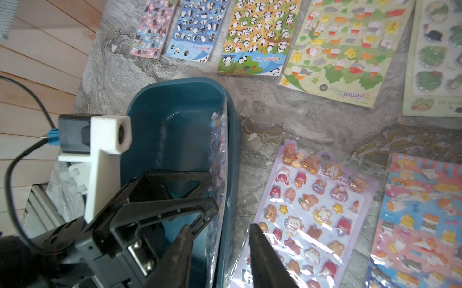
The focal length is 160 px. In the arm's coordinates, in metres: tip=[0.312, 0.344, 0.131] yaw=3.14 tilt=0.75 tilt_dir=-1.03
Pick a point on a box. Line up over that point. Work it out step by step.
Box: pixel (175, 104)
Spot straight below the gripper: (263, 200)
Gap right in the picture ≈ -0.127 m
Gap up in the picture ≈ 0.128 m
Picture right, in the arm's axes = (cos(yaw), sin(yaw)) = (cos(3.14), sin(3.14)) = (-1.000, 0.002)
Picture up, in the arm's axes = (-sin(yaw), cos(yaw)) = (-0.002, -1.000)
Move = gap right × picture right + gap up × picture up = -0.127 × (-1.000, 0.002) + 0.128 × (-0.002, -1.000) = (0.127, -0.128) m
Target = tip + move = (0.312, 0.344) + (0.127, -0.128) = (0.439, 0.216) m
Length of the move = √(0.127² + (-0.128)²) = 0.180 m
Lined up before moving (within 0.02 m)? 0.180 ≥ 0.02, so no
